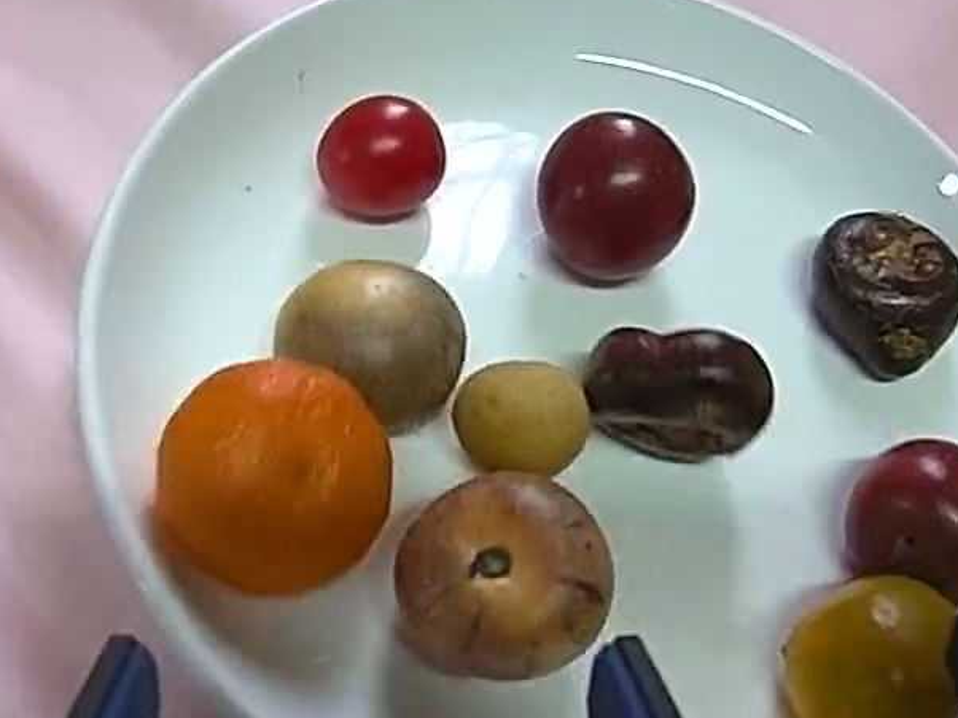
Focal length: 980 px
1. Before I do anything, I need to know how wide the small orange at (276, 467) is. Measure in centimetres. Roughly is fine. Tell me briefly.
Close to 4 centimetres.
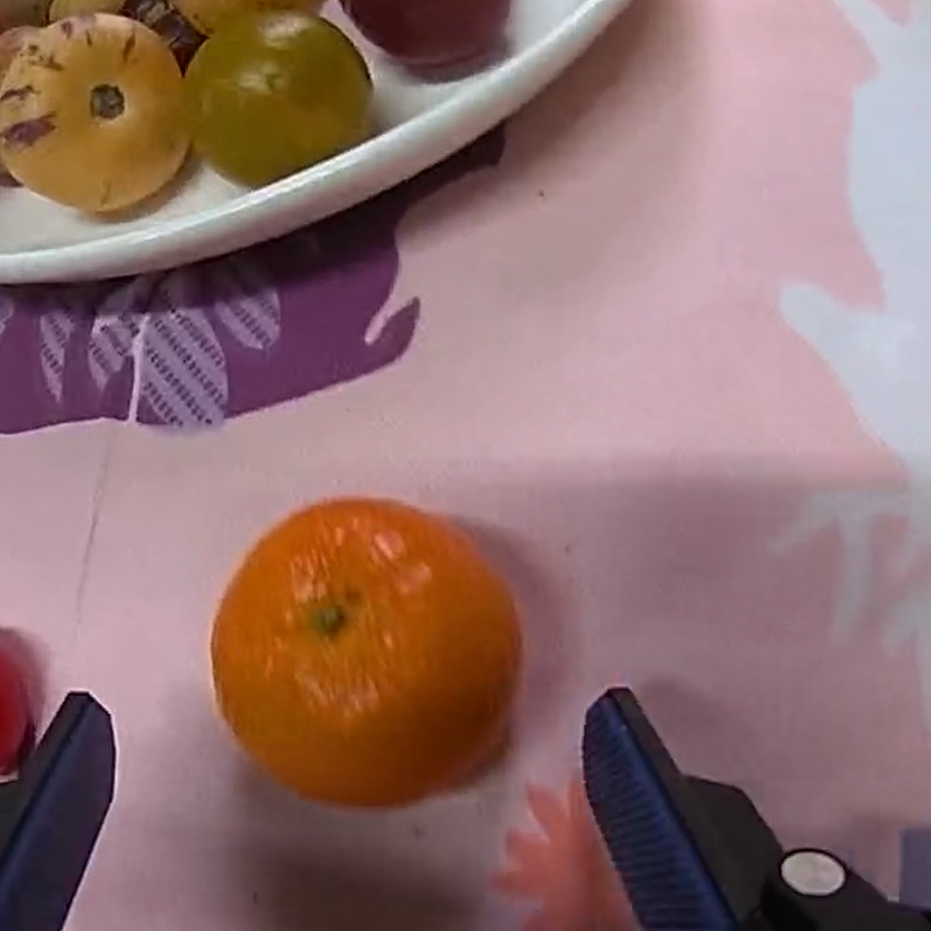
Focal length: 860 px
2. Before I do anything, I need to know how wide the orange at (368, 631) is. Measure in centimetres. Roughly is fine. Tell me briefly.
Close to 4 centimetres.
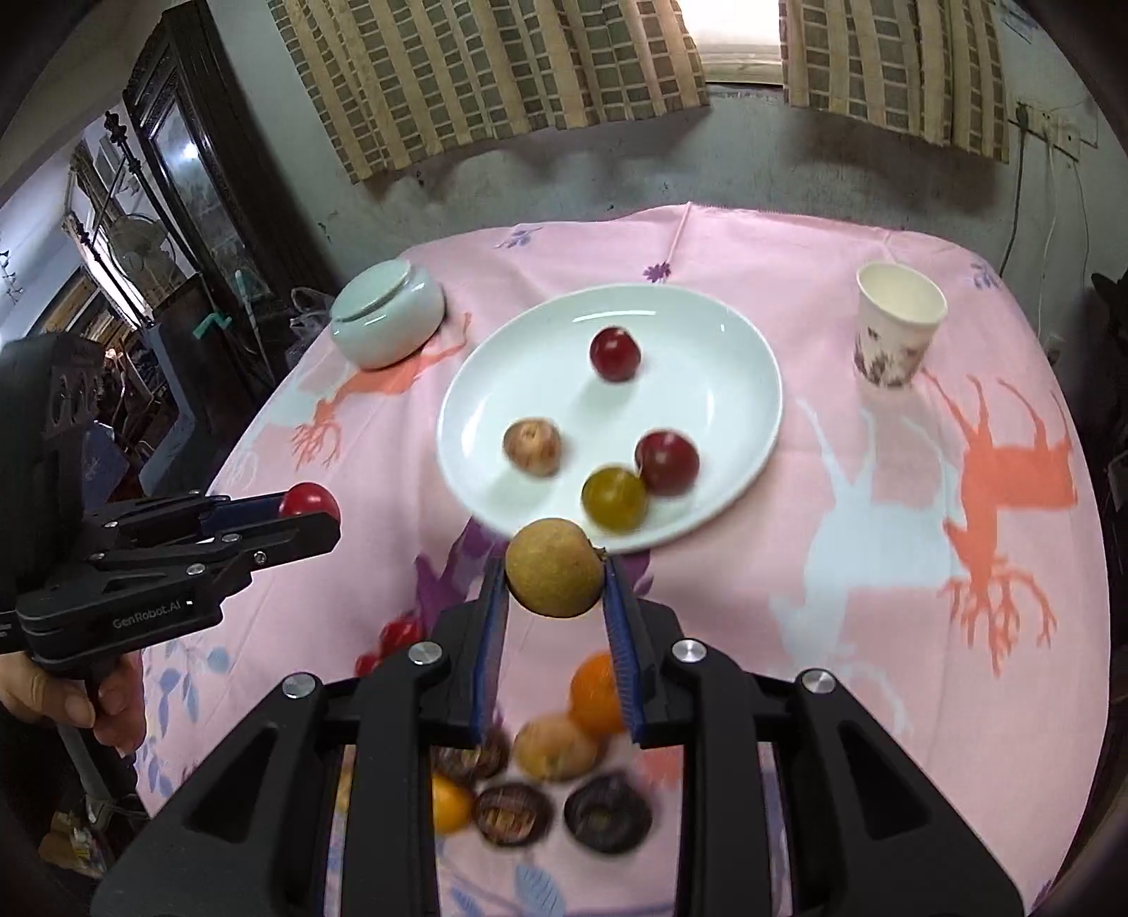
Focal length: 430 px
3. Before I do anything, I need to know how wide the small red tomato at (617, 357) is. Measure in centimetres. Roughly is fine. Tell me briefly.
Close to 4 centimetres.
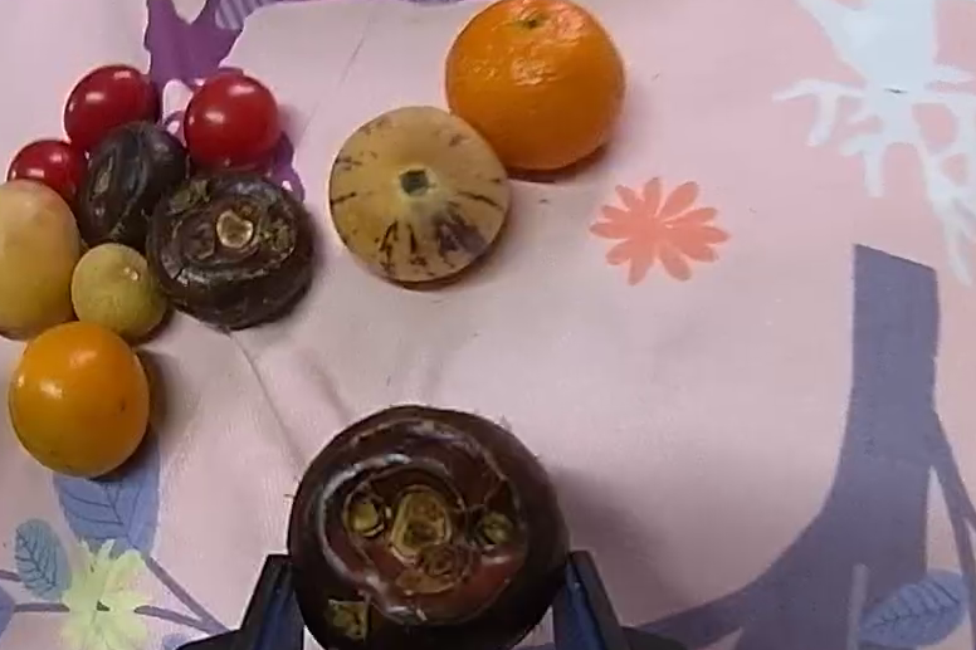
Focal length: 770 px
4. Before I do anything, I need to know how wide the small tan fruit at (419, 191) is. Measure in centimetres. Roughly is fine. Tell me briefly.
Close to 4 centimetres.
